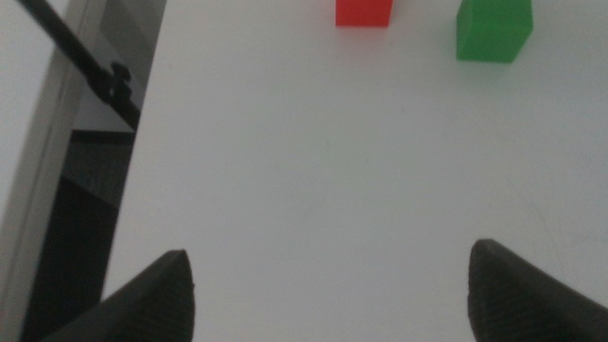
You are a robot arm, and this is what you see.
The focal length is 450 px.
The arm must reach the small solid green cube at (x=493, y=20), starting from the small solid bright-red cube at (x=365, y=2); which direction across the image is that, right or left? Right.
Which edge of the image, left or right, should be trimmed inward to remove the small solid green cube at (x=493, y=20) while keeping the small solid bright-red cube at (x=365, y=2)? Right.
